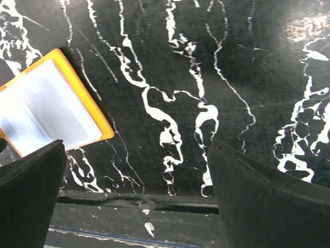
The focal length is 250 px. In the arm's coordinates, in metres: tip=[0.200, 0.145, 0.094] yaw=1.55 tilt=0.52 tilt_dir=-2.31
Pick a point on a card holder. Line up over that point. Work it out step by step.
Card holder: at (45, 107)
Going straight down, the gripper lands at: (173, 89)
Gap right in the picture ≈ -0.135 m
Gap up in the picture ≈ -0.040 m
Picture right, in the arm's axes = (cos(yaw), sin(yaw)) = (cos(1.55), sin(1.55)) = (0.021, 1.000)
Picture up, in the arm's axes = (-sin(yaw), cos(yaw)) = (-1.000, 0.021)
Move = gap right × picture right + gap up × picture up = -0.135 × (0.021, 1.000) + (-0.040) × (-1.000, 0.021) = (0.037, -0.136) m
New position = tip + move = (0.200, 0.145) + (0.037, -0.136) = (0.237, 0.009) m
Distance to move = √(0.037² + (-0.136)²) = 0.141 m
Lined up before moving (within 0.02 m)? 0.141 ≥ 0.02, so no
